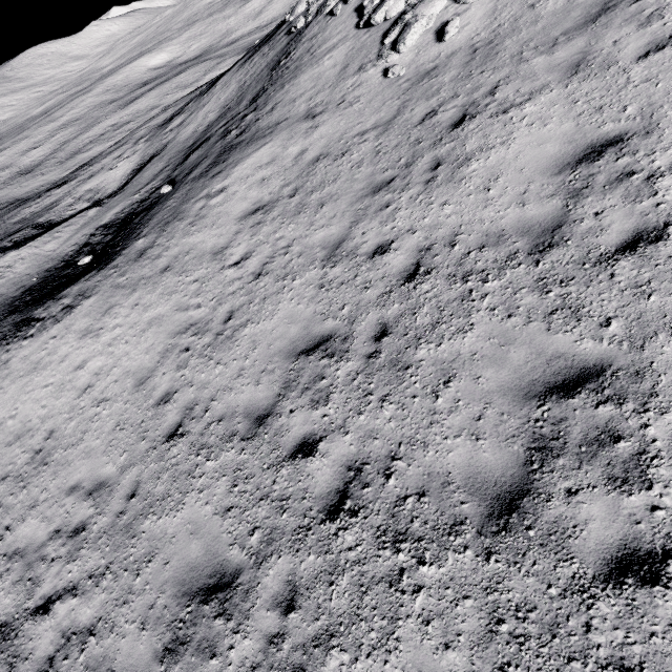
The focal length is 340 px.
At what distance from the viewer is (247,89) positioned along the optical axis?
17.8 metres

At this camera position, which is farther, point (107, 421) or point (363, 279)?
point (107, 421)

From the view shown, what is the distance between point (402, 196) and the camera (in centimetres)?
740

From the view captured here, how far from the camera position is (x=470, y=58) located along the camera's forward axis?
8617 millimetres

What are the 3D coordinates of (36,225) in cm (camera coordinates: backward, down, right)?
(-2492, -822, -2223)

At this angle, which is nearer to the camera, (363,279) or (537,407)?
(537,407)

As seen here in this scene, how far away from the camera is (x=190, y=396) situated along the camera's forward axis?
24.4 feet

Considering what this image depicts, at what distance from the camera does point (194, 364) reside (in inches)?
313

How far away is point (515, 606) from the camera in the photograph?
351 centimetres

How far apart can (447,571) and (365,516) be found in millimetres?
1163

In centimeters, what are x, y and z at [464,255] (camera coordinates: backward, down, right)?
(-595, -142, 228)

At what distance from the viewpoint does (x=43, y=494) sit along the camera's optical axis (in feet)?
25.7

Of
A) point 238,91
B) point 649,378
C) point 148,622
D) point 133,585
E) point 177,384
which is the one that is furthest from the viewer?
point 238,91

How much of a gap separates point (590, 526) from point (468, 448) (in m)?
1.39

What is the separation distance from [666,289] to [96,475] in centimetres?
1070

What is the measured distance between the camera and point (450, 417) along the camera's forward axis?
15.5 ft

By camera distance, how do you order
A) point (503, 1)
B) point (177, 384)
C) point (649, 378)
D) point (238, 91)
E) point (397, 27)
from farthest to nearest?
point (238, 91) > point (397, 27) > point (503, 1) > point (177, 384) > point (649, 378)

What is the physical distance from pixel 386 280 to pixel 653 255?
384 cm

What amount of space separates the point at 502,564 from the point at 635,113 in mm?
7242

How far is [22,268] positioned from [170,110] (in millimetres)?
29034

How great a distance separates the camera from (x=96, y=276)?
1258 centimetres

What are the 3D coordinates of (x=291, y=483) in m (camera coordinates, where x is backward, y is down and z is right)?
(-5.34, 2.34, -0.71)

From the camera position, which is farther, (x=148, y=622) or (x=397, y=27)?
(x=397, y=27)
